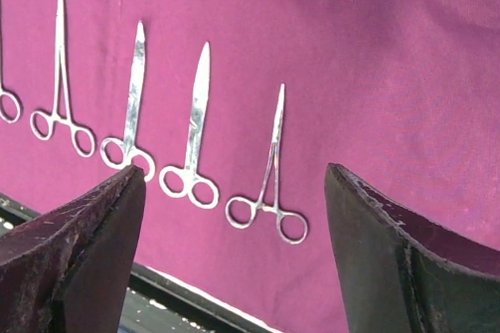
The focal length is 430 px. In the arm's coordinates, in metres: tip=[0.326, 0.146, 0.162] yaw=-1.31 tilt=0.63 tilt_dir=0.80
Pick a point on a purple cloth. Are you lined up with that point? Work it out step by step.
Purple cloth: at (445, 0)
Where the gripper would land, going straight down: (316, 76)
Gap right in the picture: about 0.069 m
Gap up in the picture: about 0.051 m
Picture right, in the arm's axes = (cos(yaw), sin(yaw)) = (cos(-1.31), sin(-1.31)) = (0.258, -0.966)
Picture up, in the arm's axes = (-sin(yaw), cos(yaw)) = (0.966, 0.258)
Move = gap right * picture right + gap up * picture up = 0.069 * (0.258, -0.966) + 0.051 * (0.966, 0.258) = (0.067, -0.053) m
Goal = tip + move = (0.326, 0.146) + (0.067, -0.053) = (0.393, 0.093) m
Length of the move = sqrt(0.067^2 + (-0.053)^2) = 0.085 m
Lined up (within 0.02 m)? 0.085 >= 0.02, so no
